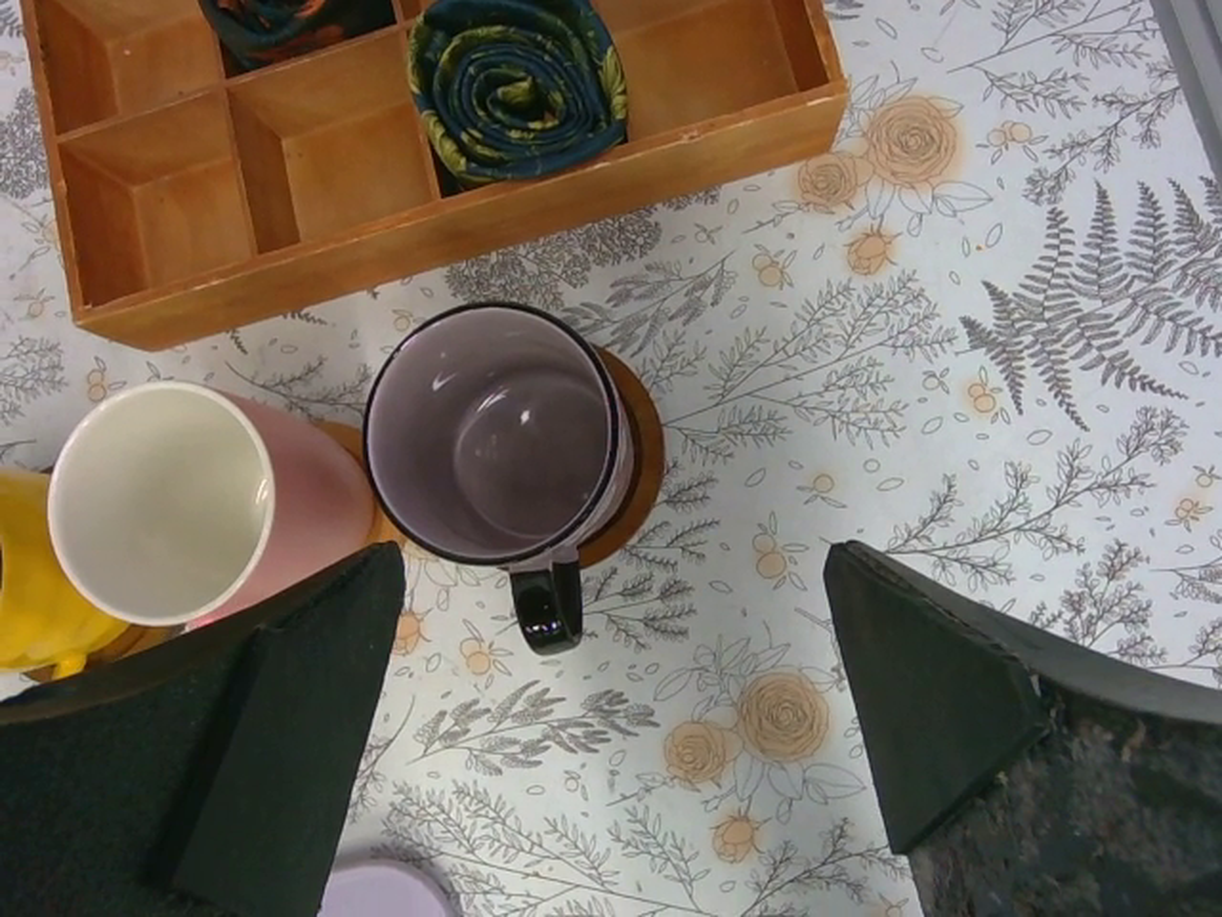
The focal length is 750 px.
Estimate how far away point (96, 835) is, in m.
0.06
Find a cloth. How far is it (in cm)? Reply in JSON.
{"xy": [520, 90], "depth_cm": 32.1}
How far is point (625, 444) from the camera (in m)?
0.26
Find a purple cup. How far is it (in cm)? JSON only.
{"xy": [499, 444], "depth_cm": 33.6}
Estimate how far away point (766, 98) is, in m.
0.34
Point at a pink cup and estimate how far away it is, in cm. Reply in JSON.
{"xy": [197, 501], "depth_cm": 31.1}
